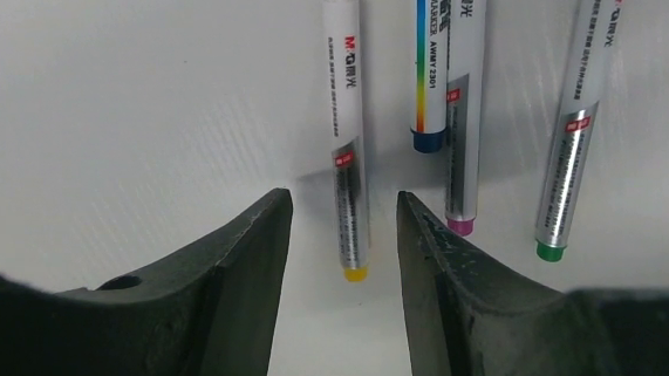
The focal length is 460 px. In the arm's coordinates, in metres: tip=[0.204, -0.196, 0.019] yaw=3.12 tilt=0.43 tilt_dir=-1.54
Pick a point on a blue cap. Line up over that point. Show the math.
Blue cap: at (428, 143)
Going straight down, the gripper lands at: (364, 195)
Error right in the picture ~ 0.020 m
Error up in the picture ~ 0.020 m
Picture right, in the arm's axes = (cos(yaw), sin(yaw)) = (cos(3.12), sin(3.12)) = (-1.000, 0.022)
Picture up, in the arm's axes = (-sin(yaw), cos(yaw)) = (-0.022, -1.000)
Move = error right * picture right + error up * picture up = 0.020 * (-1.000, 0.022) + 0.020 * (-0.022, -1.000) = (-0.020, -0.020) m
Target = tip + move = (0.204, -0.196) + (-0.020, -0.020) = (0.184, -0.216) m
Length of the move = sqrt((-0.020)**2 + (-0.020)**2) = 0.028 m
Lined up before the move (within 0.02 m)? 0.028 >= 0.02, so no
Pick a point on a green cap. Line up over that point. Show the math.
Green cap: at (547, 252)
Going straight down, the gripper lands at: (364, 195)
Error right in the picture ~ 0.063 m
Error up in the picture ~ -0.021 m
Picture right, in the arm's axes = (cos(yaw), sin(yaw)) = (cos(3.12), sin(3.12)) = (-1.000, 0.022)
Picture up, in the arm's axes = (-sin(yaw), cos(yaw)) = (-0.022, -1.000)
Move = error right * picture right + error up * picture up = 0.063 * (-1.000, 0.022) + (-0.021) * (-0.022, -1.000) = (-0.063, 0.022) m
Target = tip + move = (0.204, -0.196) + (-0.063, 0.022) = (0.141, -0.174) m
Length of the move = sqrt((-0.063)**2 + 0.022**2) = 0.067 m
Lined up before the move (within 0.02 m)? 0.067 >= 0.02, so no
